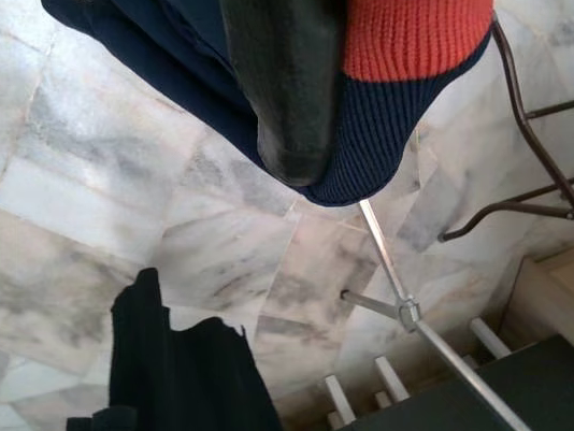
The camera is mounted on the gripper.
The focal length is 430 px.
Could you estimate how far pixel x=10, y=339 is from the camera? Measure in centimetres.
=> 92.2
How long would a straight line from pixel x=10, y=339 to pixel x=402, y=62 be? Measure in centimetres.
=> 108.7
depth of pixel x=68, y=215
Measure in centimetres.
=> 81.4
What's the camera-distance offset of pixel x=88, y=300 beyond pixel x=361, y=191? Measure in centimetres.
=> 83.5
Can you tell how far pixel x=316, y=235 is from the camera? Measure in centimetres.
=> 103.0
What's the depth of pixel x=402, y=62 in this frame? Measure in centimetres.
=> 6.4
how far pixel x=361, y=191 from pixel x=0, y=39
Measure in centimetres.
=> 74.5
